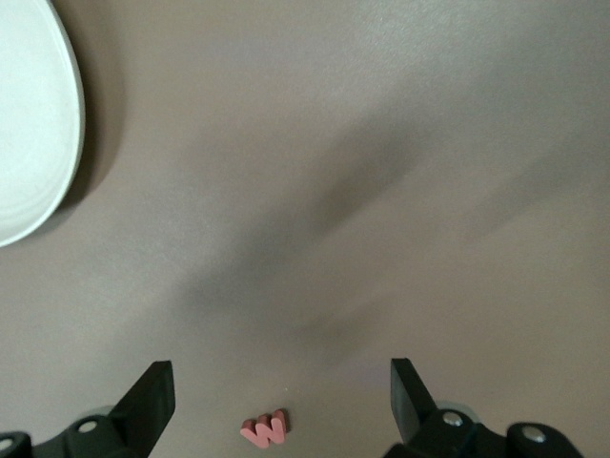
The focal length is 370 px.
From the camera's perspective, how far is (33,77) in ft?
0.697

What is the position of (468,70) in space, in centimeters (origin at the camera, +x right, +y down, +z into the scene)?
(8.5, -8.5, 19.4)

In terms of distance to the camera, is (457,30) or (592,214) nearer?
(457,30)

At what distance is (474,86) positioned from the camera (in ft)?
0.642

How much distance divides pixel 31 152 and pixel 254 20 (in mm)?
161

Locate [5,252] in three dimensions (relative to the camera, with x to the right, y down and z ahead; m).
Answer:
(-0.213, 0.015, 0.258)

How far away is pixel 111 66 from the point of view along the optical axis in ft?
0.691

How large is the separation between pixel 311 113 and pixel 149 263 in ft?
0.485

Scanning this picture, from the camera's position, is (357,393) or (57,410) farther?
(57,410)

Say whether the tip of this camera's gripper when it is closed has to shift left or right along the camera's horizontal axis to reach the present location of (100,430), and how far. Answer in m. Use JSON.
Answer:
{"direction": "left", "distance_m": 0.047}

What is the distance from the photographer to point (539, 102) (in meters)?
0.195

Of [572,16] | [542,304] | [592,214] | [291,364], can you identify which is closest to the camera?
[572,16]

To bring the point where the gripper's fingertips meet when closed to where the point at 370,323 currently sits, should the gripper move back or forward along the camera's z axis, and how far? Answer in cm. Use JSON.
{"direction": "forward", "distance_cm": 8.5}

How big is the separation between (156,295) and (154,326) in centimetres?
2.7

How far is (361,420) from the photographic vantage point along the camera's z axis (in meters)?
0.277

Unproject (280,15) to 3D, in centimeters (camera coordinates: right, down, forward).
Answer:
(-1.4, -11.4, 19.4)

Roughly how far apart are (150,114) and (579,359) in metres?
0.315

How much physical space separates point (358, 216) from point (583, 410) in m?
0.212

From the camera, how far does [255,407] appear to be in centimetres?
28.3

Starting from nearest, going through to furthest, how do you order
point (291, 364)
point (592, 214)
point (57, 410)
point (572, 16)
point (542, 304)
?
point (572, 16) → point (592, 214) → point (542, 304) → point (291, 364) → point (57, 410)

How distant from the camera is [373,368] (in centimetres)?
26.1

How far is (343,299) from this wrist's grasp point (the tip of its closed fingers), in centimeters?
8.9

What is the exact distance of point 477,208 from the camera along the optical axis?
0.710ft

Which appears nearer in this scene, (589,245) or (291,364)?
(589,245)

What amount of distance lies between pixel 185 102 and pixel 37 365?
0.245 m

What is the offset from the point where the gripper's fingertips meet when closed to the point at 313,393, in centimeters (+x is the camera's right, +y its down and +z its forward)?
(1.5, 6.1, 10.9)

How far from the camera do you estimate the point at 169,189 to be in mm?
232
